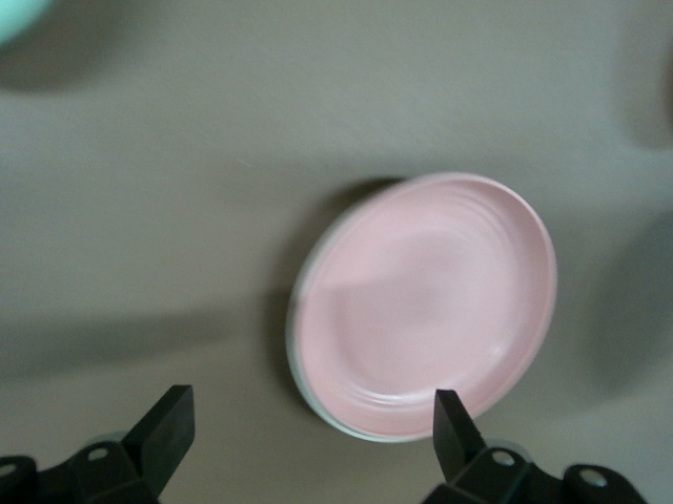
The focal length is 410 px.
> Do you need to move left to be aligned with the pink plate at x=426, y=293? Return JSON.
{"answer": false}
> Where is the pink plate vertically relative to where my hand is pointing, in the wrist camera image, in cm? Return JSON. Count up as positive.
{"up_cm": 2.4}
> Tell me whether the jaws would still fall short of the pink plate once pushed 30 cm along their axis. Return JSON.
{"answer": false}
